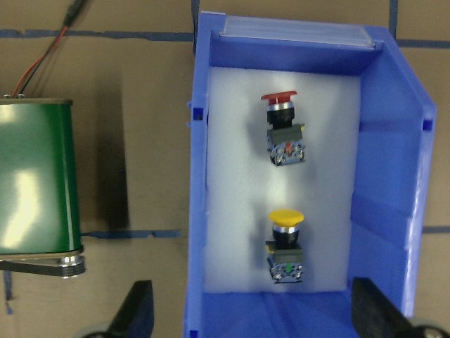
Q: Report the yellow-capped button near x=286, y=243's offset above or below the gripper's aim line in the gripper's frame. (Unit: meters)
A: down: 0.046 m
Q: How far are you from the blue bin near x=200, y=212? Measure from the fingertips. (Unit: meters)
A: 0.116 m
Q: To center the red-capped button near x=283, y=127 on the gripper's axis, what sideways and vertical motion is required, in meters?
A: right: 0.047 m and up: 0.081 m
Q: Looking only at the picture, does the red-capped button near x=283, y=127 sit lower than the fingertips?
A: no
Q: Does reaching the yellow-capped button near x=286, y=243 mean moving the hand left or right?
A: right
